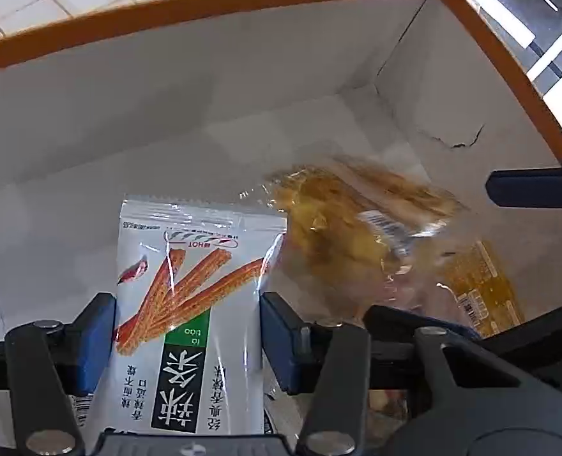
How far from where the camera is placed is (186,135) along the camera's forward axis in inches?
10.80

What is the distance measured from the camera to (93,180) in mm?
249

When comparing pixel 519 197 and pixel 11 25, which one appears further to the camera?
pixel 11 25

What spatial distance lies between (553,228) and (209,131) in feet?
0.710

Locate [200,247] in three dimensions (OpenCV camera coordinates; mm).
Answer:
(-27, 7, 158)

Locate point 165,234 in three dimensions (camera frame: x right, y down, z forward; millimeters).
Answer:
(-39, 2, 158)

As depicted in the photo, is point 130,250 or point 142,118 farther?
point 142,118

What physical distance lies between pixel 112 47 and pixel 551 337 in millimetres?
193

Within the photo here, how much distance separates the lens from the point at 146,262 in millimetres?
152

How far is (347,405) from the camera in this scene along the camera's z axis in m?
0.074

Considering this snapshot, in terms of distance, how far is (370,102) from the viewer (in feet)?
1.099

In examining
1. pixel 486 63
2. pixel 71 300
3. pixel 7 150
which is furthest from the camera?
pixel 486 63

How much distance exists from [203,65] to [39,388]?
18.6 cm

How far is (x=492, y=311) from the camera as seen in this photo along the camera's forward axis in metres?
0.238

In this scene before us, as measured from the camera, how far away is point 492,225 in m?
0.289

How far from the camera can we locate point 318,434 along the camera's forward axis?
6.7cm

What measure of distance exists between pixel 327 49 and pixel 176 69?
98 mm
